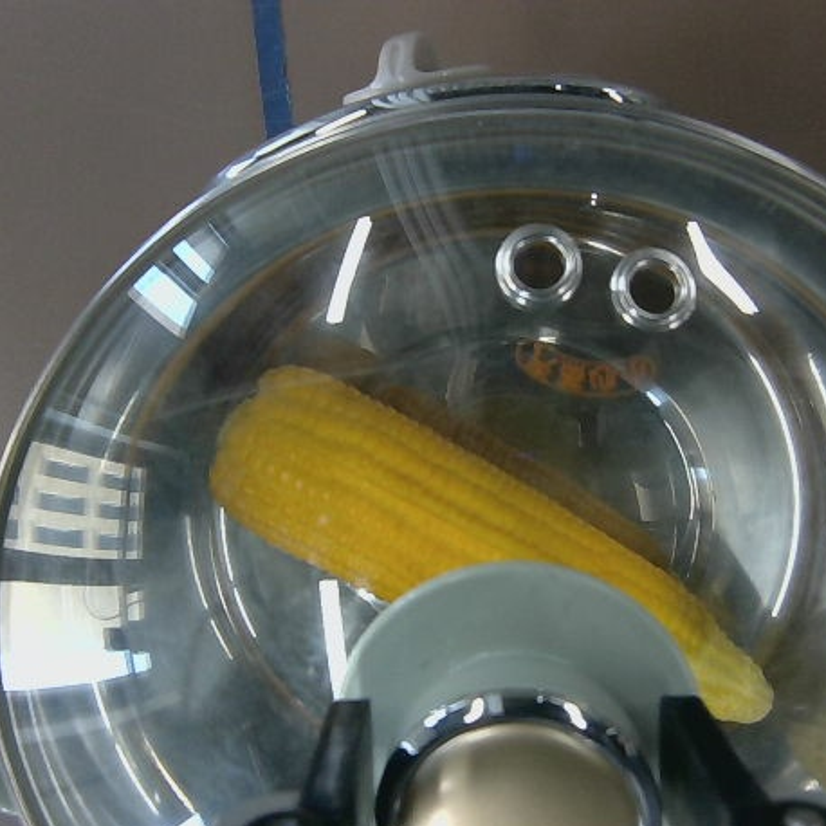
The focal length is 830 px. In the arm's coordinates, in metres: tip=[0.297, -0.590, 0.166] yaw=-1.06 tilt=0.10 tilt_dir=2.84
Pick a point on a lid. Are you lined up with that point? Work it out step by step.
Lid: pixel (610, 266)
Going straight down, the gripper lands at: (514, 740)
Offset right in the image ≈ 0.024 m
Offset up in the image ≈ 0.091 m
Image right, in the arm's axes = (cos(yaw), sin(yaw)) = (cos(-1.06), sin(-1.06)) = (0.489, -0.872)
Image up, in the arm's axes = (-sin(yaw), cos(yaw)) = (0.872, 0.489)
Move = offset right * image right + offset up * image up = 0.024 * (0.489, -0.872) + 0.091 * (0.872, 0.489) = (0.091, 0.024) m
Target = tip + move = (0.297, -0.590) + (0.091, 0.024) = (0.388, -0.566) m
Length of the move = sqrt(0.091^2 + 0.024^2) = 0.094 m
Lined up (within 0.02 m)? 0.094 >= 0.02, so no
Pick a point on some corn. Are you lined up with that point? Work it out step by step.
Corn: pixel (345, 482)
Going straight down, the gripper lands at: (514, 740)
Offset right in the image ≈ -0.046 m
Offset up in the image ≈ 0.034 m
Image right, in the arm's axes = (cos(yaw), sin(yaw)) = (cos(-1.06), sin(-1.06)) = (0.489, -0.872)
Image up, in the arm's axes = (-sin(yaw), cos(yaw)) = (0.872, 0.489)
Move = offset right * image right + offset up * image up = -0.046 * (0.489, -0.872) + 0.034 * (0.872, 0.489) = (0.007, 0.057) m
Target = tip + move = (0.297, -0.590) + (0.007, 0.057) = (0.304, -0.533) m
Length of the move = sqrt(0.007^2 + 0.057^2) = 0.057 m
Lined up (within 0.02 m)? 0.057 >= 0.02, so no
